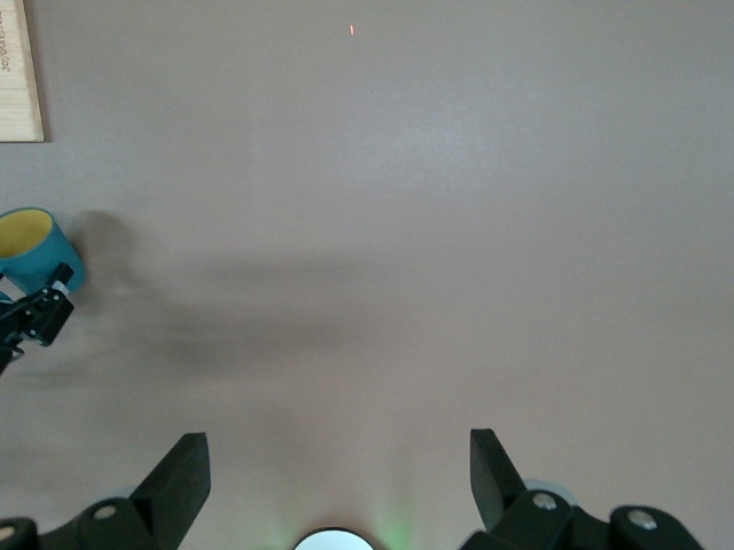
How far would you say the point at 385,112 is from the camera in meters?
0.58

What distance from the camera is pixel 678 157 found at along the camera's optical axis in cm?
59.1

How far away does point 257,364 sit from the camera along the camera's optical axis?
653mm

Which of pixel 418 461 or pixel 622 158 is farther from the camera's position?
pixel 418 461

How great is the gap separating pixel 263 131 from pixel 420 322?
339 mm

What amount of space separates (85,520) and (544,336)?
631mm

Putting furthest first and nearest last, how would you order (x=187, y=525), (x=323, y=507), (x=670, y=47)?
(x=323, y=507), (x=670, y=47), (x=187, y=525)

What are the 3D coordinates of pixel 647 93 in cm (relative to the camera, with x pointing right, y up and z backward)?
(36.2, 24.0, -57.3)

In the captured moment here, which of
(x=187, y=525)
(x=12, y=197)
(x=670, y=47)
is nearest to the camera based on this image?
(x=187, y=525)

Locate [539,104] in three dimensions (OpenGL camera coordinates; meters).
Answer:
(0.222, 0.225, -0.576)

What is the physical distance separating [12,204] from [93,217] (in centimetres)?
11.0

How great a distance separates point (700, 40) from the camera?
1.839 feet

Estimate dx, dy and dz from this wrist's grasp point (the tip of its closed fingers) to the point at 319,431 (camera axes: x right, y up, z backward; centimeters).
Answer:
(-6.6, -17.6, -51.2)

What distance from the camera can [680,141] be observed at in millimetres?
587

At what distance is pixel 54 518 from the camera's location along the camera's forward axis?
2.314 feet

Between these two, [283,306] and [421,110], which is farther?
[283,306]

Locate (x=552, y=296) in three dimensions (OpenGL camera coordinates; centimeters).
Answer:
(26.0, -2.8, -63.2)

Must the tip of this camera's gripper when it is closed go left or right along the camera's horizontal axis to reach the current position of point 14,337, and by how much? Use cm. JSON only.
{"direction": "left", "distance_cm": 37.4}

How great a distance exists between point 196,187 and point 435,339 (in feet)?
1.29

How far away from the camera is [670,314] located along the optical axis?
2.092ft

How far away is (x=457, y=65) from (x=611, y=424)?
0.57 metres

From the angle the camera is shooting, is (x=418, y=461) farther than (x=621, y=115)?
Yes

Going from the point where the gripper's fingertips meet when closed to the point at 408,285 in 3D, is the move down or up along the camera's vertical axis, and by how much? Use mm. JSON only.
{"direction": "up", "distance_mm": 47}

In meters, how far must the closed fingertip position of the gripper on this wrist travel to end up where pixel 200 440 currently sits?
0.05

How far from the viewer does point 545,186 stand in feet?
1.97

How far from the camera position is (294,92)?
0.57 metres

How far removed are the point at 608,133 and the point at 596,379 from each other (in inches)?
13.91
